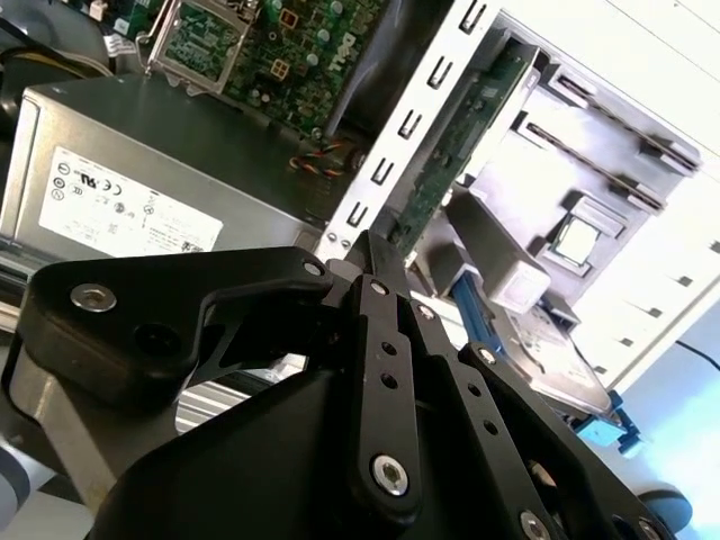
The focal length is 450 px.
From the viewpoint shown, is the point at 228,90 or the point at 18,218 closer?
the point at 18,218

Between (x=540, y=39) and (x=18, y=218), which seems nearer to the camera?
(x=18, y=218)

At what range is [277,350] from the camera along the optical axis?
109 mm

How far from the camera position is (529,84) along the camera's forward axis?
0.859 ft

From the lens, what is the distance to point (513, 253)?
251 millimetres

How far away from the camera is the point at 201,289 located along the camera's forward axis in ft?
0.280

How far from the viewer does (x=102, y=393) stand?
65mm

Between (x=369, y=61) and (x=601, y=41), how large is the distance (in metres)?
0.235

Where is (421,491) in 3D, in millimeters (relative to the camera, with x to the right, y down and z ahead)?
(9, 31, 62)

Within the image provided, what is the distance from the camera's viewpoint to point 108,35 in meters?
0.298

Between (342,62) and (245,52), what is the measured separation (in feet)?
0.220

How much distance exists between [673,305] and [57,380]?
19.93 inches

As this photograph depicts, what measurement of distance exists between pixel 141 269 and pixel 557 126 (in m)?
0.339

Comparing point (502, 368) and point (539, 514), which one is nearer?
point (539, 514)

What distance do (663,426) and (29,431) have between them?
2.097 meters

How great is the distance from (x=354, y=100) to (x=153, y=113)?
0.115 metres

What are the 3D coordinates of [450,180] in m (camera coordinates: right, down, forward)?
(0.058, -0.057, 0.284)

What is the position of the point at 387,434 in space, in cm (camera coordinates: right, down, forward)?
(0.4, 2.6, 6.9)

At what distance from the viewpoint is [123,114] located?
0.698ft

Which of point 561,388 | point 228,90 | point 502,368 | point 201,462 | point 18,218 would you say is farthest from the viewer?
point 228,90

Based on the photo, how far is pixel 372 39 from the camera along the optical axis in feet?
0.589

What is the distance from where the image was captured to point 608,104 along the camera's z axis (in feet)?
1.083

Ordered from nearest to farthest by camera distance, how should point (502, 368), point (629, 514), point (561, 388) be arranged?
point (629, 514), point (502, 368), point (561, 388)
